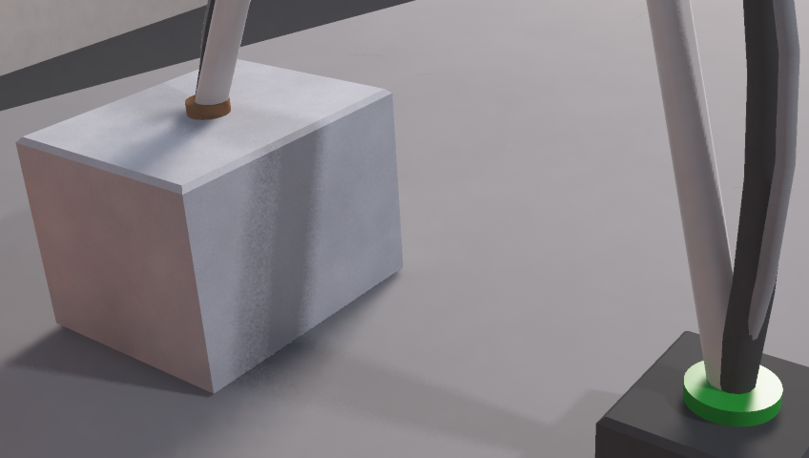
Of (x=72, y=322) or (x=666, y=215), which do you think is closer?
(x=72, y=322)

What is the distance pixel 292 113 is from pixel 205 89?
33 mm

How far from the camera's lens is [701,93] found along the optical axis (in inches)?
12.43

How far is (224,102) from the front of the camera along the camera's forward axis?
1.350 ft

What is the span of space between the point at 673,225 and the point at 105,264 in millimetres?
244

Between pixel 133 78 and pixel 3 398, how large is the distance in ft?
1.186

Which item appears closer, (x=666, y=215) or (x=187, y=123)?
(x=187, y=123)

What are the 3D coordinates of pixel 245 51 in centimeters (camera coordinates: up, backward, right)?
(12.2, -76.2, -10.9)

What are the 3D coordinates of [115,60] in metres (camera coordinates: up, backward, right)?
(0.579, -3.822, -0.992)

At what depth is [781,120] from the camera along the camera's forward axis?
287mm

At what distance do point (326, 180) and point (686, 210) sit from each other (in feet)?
0.474

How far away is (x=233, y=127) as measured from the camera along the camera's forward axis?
0.401 m

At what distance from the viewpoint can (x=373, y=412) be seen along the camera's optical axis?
1.237 ft

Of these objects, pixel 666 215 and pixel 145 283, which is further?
pixel 666 215

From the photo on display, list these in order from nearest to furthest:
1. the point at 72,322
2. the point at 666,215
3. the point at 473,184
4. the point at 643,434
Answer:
the point at 643,434 → the point at 72,322 → the point at 666,215 → the point at 473,184

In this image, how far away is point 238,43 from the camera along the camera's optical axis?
0.401m

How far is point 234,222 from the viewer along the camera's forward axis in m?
0.377

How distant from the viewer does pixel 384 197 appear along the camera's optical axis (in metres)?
0.443

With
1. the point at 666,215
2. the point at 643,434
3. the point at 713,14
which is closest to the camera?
the point at 643,434

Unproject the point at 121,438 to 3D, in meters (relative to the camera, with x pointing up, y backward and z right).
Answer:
(-0.070, -0.372, -0.095)

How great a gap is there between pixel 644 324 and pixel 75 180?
0.214 metres

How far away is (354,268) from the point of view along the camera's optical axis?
1.437ft

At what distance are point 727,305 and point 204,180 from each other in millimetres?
168
